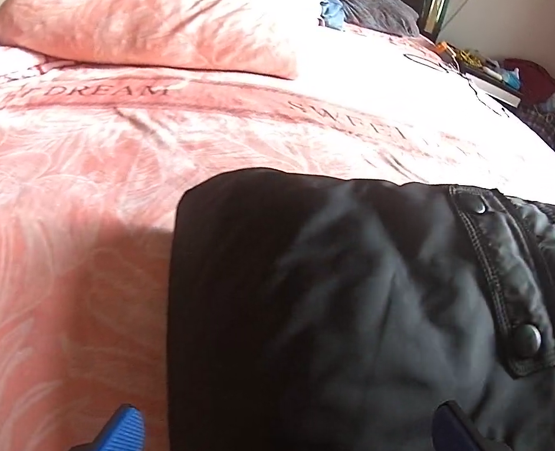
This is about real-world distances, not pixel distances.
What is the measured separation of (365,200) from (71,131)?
0.361m

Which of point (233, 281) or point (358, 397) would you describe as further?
point (233, 281)

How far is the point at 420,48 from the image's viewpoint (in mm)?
1447

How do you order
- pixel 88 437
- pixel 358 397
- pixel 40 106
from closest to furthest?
pixel 358 397 → pixel 88 437 → pixel 40 106

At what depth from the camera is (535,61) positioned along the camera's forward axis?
179.8cm

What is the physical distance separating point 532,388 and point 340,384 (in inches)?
3.91

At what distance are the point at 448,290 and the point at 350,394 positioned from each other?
0.206 ft

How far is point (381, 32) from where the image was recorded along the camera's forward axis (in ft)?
4.685

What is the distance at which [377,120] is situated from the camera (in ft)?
1.829

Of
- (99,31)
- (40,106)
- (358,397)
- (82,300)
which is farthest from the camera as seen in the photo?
(99,31)

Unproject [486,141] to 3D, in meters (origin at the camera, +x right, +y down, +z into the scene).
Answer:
(0.423, -0.194, 0.651)

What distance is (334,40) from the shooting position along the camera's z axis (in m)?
1.075

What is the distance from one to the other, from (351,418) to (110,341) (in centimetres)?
14.9

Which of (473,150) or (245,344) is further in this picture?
(473,150)

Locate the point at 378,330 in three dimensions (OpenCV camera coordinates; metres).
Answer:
(0.042, 0.042, 0.139)

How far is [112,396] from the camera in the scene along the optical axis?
16.8 cm

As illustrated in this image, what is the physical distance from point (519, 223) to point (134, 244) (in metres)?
0.257

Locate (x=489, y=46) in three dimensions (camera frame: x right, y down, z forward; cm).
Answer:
(128.6, -121.4, 180.9)

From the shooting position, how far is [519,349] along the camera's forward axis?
5.34 inches

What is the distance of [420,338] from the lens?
13.7 centimetres

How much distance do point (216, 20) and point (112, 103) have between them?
235mm

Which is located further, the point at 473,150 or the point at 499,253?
the point at 473,150

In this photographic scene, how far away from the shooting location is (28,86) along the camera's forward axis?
48.2 centimetres
